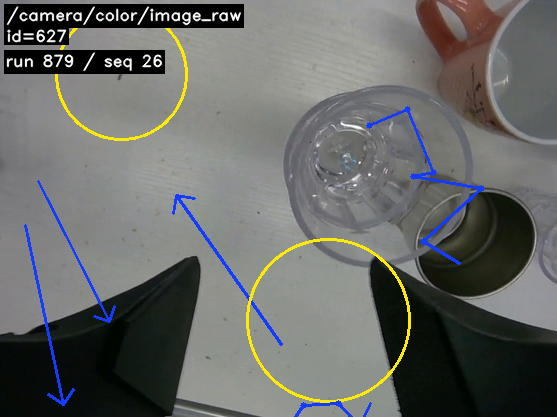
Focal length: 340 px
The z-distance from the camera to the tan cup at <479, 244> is twenty-seven centimetres.
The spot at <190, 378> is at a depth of thirty-six centimetres.
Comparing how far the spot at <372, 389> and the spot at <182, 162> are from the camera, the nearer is the spot at <182, 162>.
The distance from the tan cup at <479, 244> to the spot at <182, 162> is twenty-five centimetres.
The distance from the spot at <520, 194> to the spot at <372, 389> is twenty-four centimetres.
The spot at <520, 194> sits twenty-nine centimetres from the camera.
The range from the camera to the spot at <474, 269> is twenty-five centimetres.
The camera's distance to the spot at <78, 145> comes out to twenty-nine centimetres.
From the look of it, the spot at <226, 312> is thirty-four centimetres from the camera.
